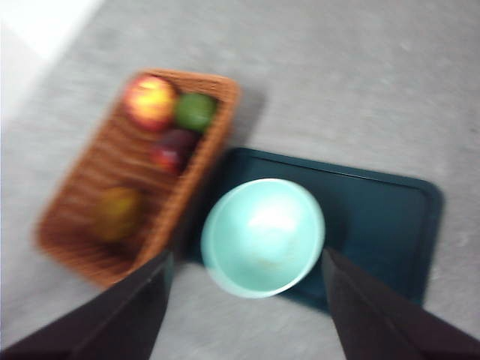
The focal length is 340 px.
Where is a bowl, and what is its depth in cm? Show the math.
Position in the image: (263, 237)
Edge pixels: (262, 179), (262, 297)
Size in the image = 297 − 179 = 118 px
True size ≈ 12.6 cm
Distance from the camera = focal length × true size / size in the image = 340 × 12.6 / 118 = 36.3 cm
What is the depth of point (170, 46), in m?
0.620
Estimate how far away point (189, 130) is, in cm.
43.8
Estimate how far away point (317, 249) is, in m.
0.320
